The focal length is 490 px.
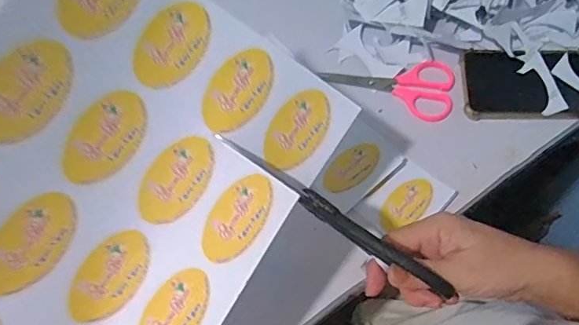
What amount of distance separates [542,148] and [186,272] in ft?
1.172

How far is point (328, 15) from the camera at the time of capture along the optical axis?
547 mm

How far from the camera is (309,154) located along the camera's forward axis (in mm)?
352

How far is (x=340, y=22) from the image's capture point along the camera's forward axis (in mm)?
541

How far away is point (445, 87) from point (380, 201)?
0.142 metres

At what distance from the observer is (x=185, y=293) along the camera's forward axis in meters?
0.326

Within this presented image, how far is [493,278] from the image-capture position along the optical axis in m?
0.320

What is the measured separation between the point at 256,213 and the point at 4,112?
0.485 ft

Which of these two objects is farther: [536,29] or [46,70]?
[536,29]

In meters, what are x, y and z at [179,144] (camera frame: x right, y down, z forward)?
(-0.071, -0.012, 0.339)

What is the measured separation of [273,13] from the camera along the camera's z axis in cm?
55.9

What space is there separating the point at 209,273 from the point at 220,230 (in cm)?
2.8

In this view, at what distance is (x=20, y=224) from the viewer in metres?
0.304

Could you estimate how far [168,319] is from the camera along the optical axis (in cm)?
32.6

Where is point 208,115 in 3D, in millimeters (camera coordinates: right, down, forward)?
(-52, -31, 338)

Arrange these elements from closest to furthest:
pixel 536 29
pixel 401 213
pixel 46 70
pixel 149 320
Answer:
pixel 46 70 → pixel 149 320 → pixel 401 213 → pixel 536 29

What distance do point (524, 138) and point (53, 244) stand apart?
1.346 feet

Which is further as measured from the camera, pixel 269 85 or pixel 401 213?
pixel 401 213

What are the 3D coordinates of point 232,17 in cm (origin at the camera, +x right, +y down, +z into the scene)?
(-6.1, -16.2, 56.3)

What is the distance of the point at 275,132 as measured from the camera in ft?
1.136

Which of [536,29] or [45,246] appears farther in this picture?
[536,29]

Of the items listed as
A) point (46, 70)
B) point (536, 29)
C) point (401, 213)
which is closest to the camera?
point (46, 70)

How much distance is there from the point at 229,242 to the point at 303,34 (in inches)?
11.68
